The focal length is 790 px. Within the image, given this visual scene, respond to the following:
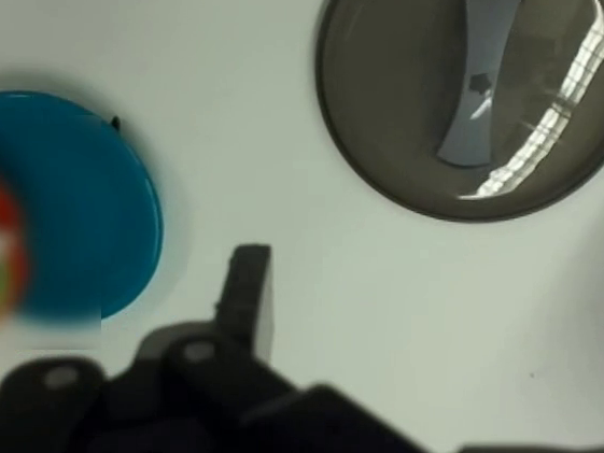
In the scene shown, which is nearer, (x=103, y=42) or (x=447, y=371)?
(x=103, y=42)

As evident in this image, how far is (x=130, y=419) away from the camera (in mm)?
114

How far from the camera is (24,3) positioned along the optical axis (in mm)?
290

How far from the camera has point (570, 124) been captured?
0.28 m

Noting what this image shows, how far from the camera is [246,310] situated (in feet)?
0.43

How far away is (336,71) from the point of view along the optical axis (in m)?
0.28

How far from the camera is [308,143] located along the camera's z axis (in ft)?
0.98

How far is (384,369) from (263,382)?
0.762 ft

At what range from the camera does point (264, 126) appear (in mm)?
297

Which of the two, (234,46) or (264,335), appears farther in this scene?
(234,46)

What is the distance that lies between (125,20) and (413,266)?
145mm

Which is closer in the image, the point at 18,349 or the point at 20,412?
the point at 20,412

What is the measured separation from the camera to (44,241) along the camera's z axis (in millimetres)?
323

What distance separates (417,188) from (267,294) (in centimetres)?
16.0

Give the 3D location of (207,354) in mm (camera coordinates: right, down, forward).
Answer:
(-14, 18, 117)

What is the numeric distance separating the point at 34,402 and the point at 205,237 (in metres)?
0.21

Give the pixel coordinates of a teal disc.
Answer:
[79, 212]

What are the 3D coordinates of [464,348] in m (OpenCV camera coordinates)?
(0.067, 0.049, 0.325)
